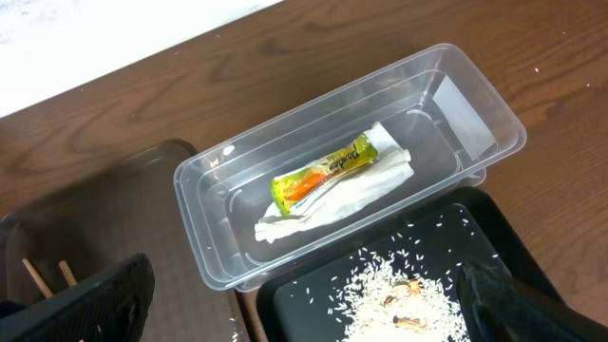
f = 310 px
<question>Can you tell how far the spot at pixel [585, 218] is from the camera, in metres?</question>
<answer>I'd estimate 0.339 metres.</answer>
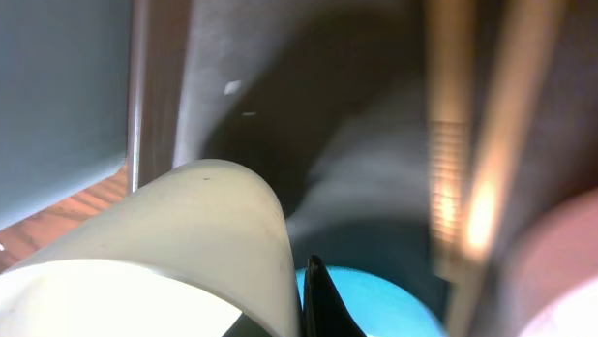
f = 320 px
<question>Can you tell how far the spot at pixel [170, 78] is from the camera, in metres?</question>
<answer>I'd estimate 0.133 metres.</answer>
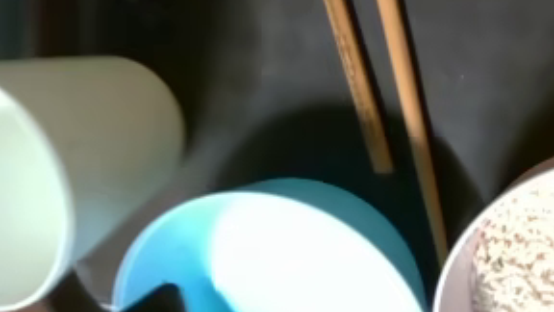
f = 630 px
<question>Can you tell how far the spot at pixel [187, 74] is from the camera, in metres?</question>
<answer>I'd estimate 0.260 metres.</answer>
